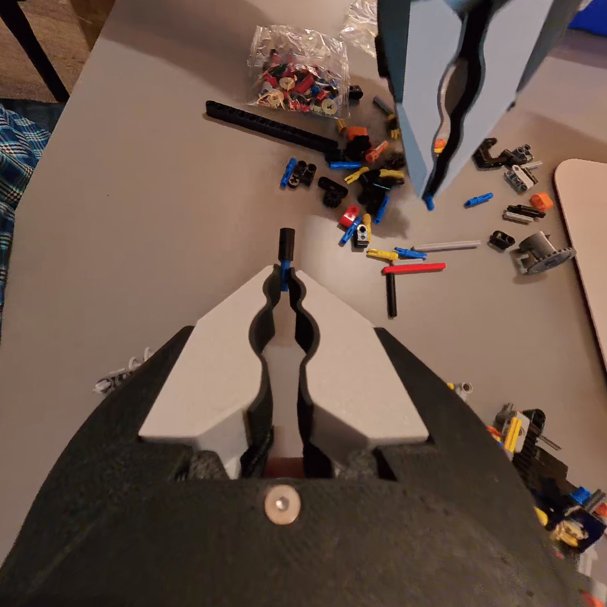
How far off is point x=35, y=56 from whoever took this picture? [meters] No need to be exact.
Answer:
0.50m from the camera.
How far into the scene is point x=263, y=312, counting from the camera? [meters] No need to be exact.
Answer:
Looks like 0.10m.
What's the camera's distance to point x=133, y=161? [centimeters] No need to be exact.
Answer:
About 20cm from the camera.
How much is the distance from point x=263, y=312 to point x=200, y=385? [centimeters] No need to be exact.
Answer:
My estimate is 3cm.
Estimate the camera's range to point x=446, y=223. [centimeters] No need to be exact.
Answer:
Roughly 24cm.
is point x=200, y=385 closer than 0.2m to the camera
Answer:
yep
